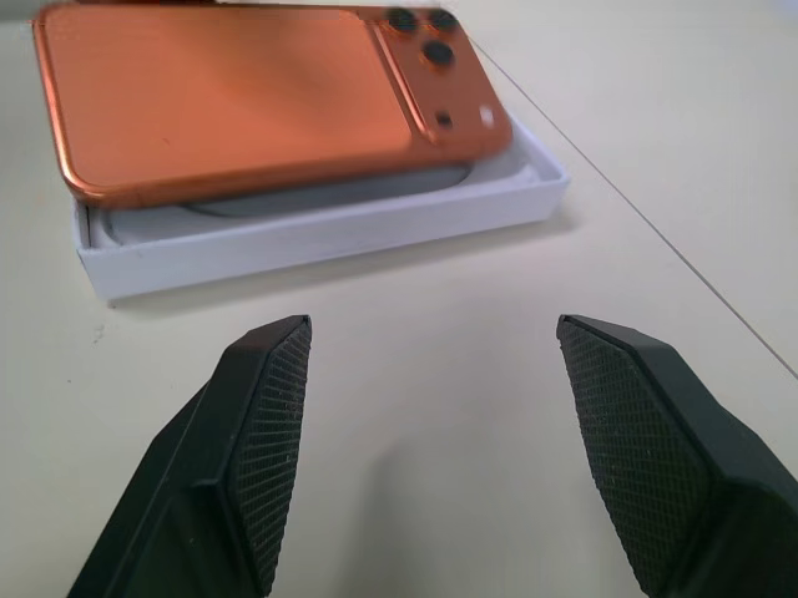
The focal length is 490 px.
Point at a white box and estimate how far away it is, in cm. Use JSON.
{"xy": [326, 232], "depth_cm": 17.3}
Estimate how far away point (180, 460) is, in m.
0.06
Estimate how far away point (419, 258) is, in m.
0.19
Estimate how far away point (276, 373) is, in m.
0.08
